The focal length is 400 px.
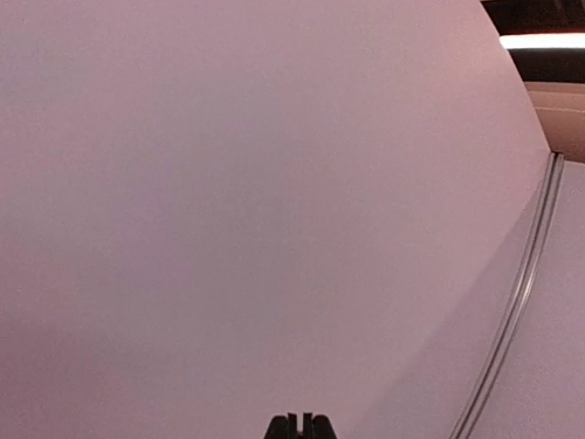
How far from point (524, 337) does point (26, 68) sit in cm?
83.3

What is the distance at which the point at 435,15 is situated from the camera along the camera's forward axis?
1.313 feet

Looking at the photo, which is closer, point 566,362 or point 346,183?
point 346,183

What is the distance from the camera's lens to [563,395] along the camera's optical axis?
0.565 m

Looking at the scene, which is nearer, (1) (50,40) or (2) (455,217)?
(1) (50,40)

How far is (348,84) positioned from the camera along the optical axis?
13.30 inches

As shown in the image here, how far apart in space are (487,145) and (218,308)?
437mm

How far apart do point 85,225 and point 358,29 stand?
0.923ft

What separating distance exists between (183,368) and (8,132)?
0.686ft

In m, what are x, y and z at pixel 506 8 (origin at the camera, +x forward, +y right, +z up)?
(1.775, 1.169, 1.169)

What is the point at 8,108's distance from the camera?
0.185m

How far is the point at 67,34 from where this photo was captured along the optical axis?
0.197 meters

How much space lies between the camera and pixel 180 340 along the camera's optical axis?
282 mm

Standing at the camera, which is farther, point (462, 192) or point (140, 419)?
point (462, 192)

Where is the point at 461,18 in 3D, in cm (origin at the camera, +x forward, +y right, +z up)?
(43.3, 21.3, 25.7)

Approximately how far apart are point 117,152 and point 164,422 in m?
0.211

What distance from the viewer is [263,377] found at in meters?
0.338

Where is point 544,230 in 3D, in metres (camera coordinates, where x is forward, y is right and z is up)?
(0.687, 0.502, -0.019)

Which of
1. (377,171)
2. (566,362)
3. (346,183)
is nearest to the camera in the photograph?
(346,183)

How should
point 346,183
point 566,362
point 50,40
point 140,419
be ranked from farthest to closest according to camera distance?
point 566,362, point 346,183, point 140,419, point 50,40

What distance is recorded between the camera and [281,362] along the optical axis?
0.348 meters

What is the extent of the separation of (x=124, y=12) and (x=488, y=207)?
53.5 cm

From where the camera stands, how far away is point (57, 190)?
8.41 inches
